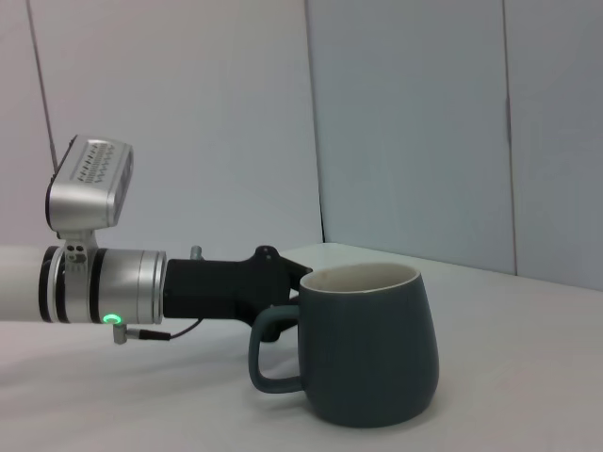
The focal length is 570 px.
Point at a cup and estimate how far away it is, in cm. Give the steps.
Position in the image: (369, 346)
Edge pixels: (343, 266), (343, 426)
Size in the image = 426 - 266 = 160 px
Actual size ≈ 11.0 cm
Distance from the camera = focal length × actual size / size in the image = 570 × 11.0 / 160 = 39.2 cm
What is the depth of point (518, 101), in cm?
62.0
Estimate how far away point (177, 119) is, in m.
0.835
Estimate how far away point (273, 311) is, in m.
0.391
